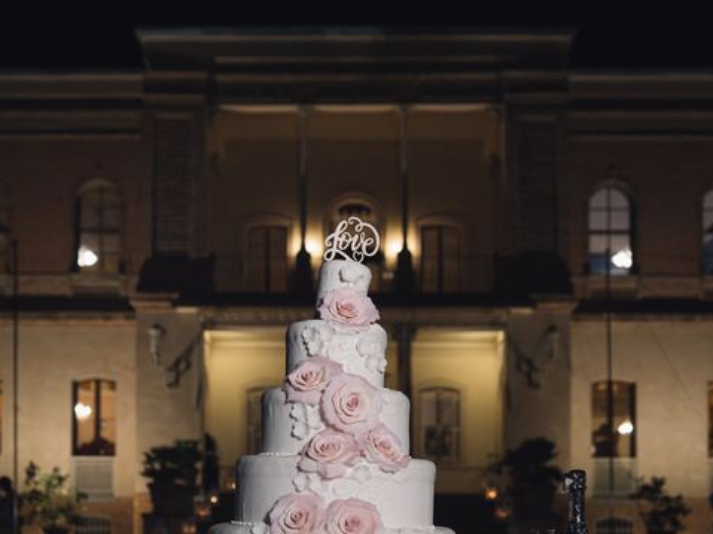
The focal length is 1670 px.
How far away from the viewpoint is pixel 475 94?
30.6 m

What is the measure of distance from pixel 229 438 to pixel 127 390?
8.25 ft

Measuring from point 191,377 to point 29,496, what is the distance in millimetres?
3620

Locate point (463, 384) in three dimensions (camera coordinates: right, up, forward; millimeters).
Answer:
(2105, -2310, 32681)

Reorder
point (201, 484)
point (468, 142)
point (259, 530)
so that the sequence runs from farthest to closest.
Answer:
point (468, 142)
point (201, 484)
point (259, 530)

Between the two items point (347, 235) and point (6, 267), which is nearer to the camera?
point (347, 235)

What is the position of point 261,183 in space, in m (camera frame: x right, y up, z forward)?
(-1.92, 1.68, 33.67)

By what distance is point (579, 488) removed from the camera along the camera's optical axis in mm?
12196

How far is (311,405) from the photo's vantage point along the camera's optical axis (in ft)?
39.9

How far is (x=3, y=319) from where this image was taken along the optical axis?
102 feet

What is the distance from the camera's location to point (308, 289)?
29.8m

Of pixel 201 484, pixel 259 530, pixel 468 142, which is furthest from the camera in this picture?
pixel 468 142

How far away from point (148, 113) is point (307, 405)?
63.0 feet

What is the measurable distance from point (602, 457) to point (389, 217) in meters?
6.45

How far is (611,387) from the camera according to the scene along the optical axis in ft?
98.9

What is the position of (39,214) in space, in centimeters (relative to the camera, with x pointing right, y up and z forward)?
(-602, 99, 3175)

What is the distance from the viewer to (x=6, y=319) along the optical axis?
3111 cm

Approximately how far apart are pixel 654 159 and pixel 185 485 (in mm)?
10986

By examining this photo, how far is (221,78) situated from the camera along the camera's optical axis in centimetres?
3052

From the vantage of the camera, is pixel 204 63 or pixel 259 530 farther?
pixel 204 63

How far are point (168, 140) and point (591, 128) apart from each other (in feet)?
26.2

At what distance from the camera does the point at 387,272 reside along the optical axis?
31.9m

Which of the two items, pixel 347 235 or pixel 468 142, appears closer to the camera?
pixel 347 235
